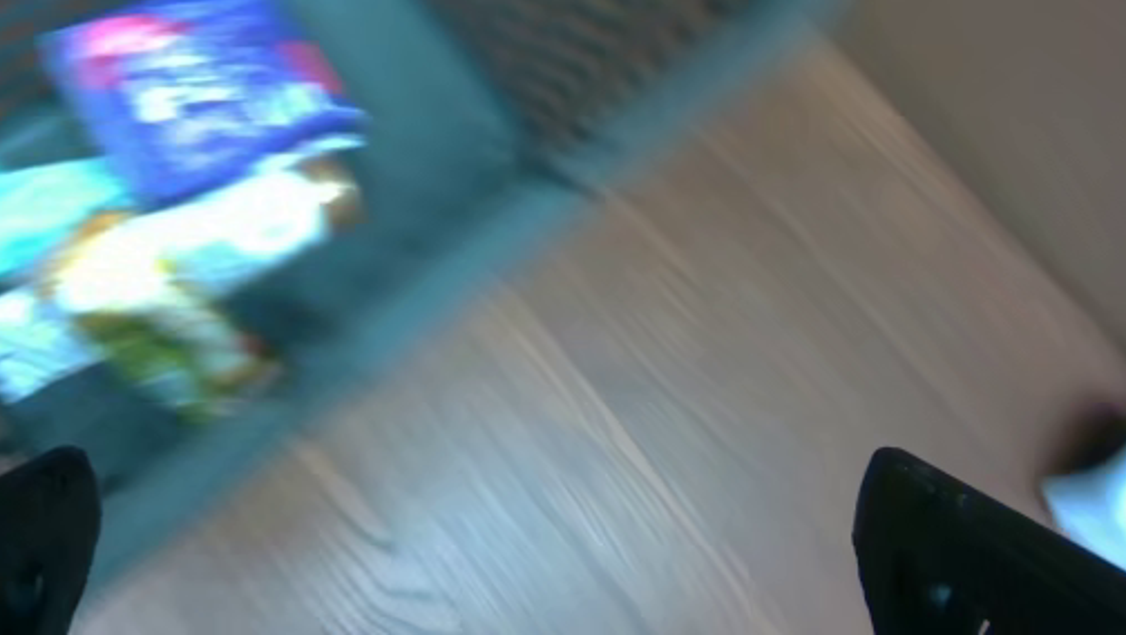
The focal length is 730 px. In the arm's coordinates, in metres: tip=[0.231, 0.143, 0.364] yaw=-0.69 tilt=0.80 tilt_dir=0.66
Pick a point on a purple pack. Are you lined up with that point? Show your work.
Purple pack: at (191, 74)
Spot straight below the gripper: (328, 481)
Error right in the picture: about -0.094 m
Error up in the picture: about 0.214 m
Picture right, in the arm's axes = (cos(yaw), sin(yaw)) = (cos(-0.69), sin(-0.69)) = (0.771, -0.637)
Picture up, in the arm's axes = (-sin(yaw), cos(yaw)) = (0.637, 0.771)
Move = error right * picture right + error up * picture up = -0.094 * (0.771, -0.637) + 0.214 * (0.637, 0.771) = (0.064, 0.225) m
Goal = tip + move = (0.231, 0.143) + (0.064, 0.225) = (0.295, 0.368) m
Length of the move = sqrt(0.064^2 + 0.225^2) = 0.234 m
Lined up (within 0.02 m)? 0.234 >= 0.02, so no
